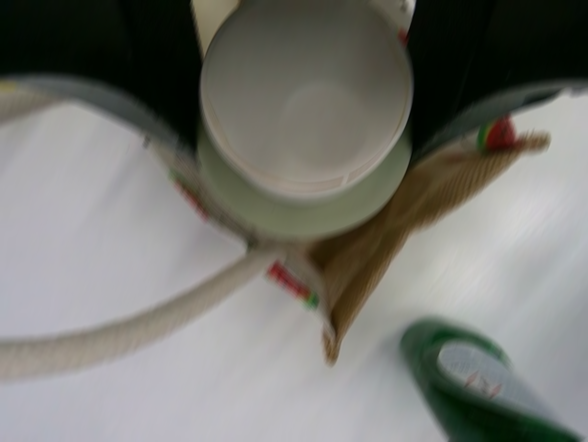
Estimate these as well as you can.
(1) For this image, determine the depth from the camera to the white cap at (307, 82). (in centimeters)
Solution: 8.0
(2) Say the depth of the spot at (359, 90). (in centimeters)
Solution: 8.0
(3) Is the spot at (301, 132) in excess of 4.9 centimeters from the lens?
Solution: Yes
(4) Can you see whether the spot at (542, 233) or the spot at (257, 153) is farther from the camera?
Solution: spot at (542, 233)
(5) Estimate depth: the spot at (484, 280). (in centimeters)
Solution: 31.0
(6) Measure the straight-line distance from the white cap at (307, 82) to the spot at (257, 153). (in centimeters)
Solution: 1.9
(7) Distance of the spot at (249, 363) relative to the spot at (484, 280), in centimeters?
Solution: 22.0
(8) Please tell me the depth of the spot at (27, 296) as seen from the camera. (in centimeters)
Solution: 33.0
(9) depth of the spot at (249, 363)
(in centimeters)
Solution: 32.6
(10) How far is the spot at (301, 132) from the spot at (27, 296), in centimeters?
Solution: 36.5
